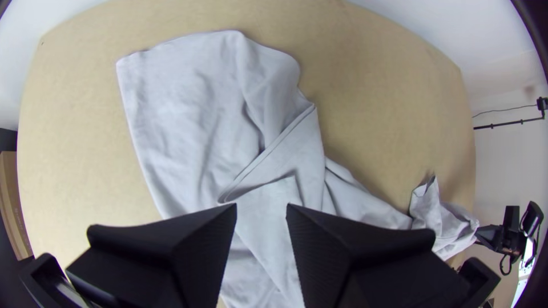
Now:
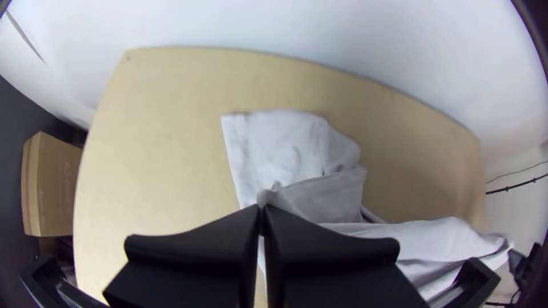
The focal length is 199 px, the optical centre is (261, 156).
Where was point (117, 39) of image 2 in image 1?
[32, 30]
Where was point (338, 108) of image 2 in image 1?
[263, 20]
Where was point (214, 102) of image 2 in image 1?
[110, 51]
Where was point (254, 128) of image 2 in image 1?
[151, 63]
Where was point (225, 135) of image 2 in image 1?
[119, 83]
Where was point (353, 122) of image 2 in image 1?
[287, 34]
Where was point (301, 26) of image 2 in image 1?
out of view
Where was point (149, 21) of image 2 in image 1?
[52, 0]
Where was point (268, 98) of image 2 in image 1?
[169, 27]
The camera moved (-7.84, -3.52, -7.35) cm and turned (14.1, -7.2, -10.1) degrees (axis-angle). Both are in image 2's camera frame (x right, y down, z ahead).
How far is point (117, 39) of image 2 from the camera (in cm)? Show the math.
Same point in image 1: (32, 30)
Lens distortion: too large to triangulate
Depth by eye ≈ 28.6 cm
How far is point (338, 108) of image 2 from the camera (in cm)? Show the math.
Same point in image 1: (263, 20)
Lens distortion: too large to triangulate
Depth by eye ≈ 33.5 cm
